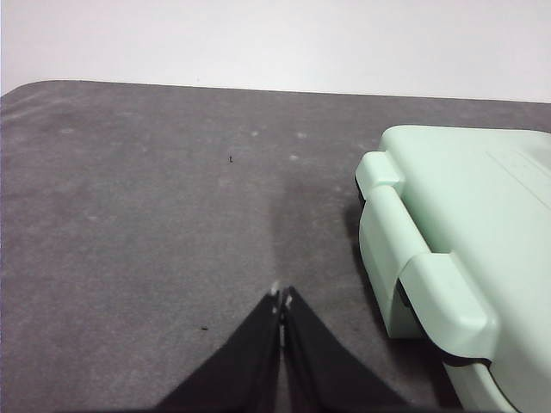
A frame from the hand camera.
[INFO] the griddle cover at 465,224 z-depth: 22 centimeters
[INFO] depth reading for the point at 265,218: 36 centimeters
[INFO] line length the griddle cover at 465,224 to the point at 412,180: 6 centimeters
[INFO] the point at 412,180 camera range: 27 centimeters
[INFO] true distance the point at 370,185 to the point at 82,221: 24 centimeters
